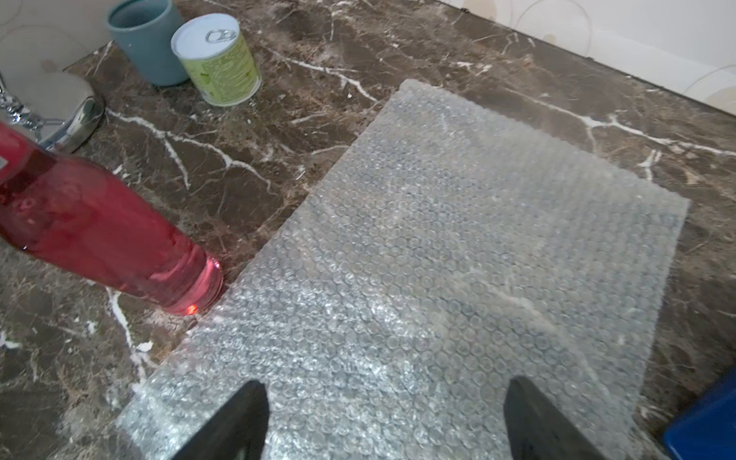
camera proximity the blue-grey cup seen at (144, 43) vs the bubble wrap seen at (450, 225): The bubble wrap.
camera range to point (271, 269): 29.2 centimeters.
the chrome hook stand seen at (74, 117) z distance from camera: 37.8 centimeters.
